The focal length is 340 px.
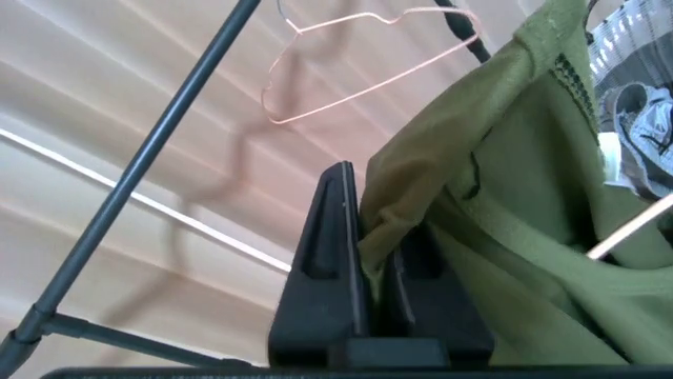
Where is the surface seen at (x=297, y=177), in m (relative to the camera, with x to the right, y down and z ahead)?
(-0.082, -0.024, 0.749)

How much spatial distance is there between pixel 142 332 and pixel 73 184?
0.30 meters

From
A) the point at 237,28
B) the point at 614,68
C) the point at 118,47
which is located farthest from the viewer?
the point at 614,68

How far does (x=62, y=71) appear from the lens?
0.53 meters

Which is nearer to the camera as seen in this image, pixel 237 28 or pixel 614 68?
pixel 237 28

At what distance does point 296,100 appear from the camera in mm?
726

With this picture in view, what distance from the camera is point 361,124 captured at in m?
0.82

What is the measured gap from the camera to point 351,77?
2.552ft

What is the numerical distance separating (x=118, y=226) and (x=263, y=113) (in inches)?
13.36

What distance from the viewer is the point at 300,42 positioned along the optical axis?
699mm

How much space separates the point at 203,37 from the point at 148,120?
17.9 cm

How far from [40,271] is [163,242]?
7.32 inches

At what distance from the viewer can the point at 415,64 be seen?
85.8cm

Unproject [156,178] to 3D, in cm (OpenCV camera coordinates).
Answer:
(-31.2, -1.8, 60.0)

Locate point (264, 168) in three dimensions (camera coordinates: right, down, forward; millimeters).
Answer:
(-145, -41, 715)

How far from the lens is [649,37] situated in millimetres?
857

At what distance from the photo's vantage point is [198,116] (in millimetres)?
628

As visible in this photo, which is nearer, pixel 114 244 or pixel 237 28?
pixel 237 28

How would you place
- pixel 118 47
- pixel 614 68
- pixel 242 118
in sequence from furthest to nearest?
1. pixel 614 68
2. pixel 242 118
3. pixel 118 47

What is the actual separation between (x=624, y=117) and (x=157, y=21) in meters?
0.85

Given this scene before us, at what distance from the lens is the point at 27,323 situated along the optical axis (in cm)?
42.0

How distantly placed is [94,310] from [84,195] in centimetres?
20.7

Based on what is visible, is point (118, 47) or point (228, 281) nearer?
point (118, 47)
